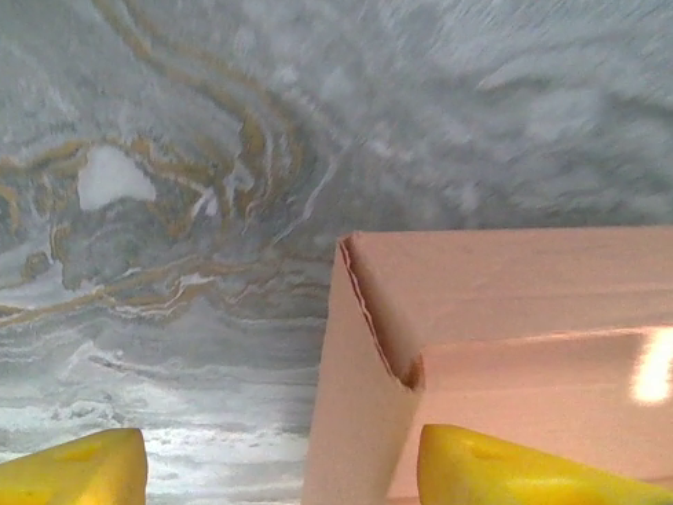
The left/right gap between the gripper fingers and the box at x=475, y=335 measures 3.1 cm right.
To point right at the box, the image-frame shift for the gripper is up.
